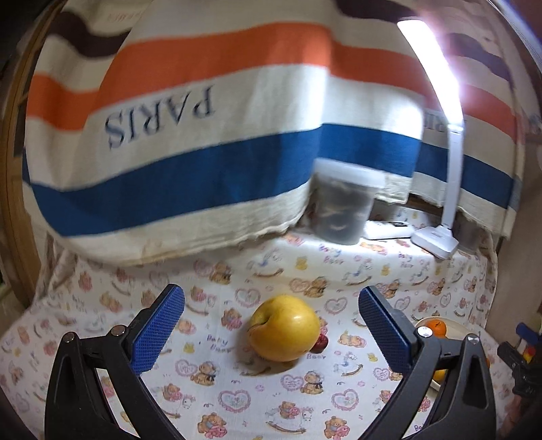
Which is at less depth: the spot at (316, 217) or the spot at (293, 51)? Answer: The spot at (293, 51).
What's the camera's distance to the spot at (235, 383)? Answer: 19.2 centimetres.
From the camera, how far is the spot at (280, 345)? Answer: 20.4 centimetres.
Please report the distance between the lens and the spot at (137, 229). Answer: 19.7 centimetres.
Distance of the spot at (318, 64) from the lens? Answer: 17.7 centimetres.
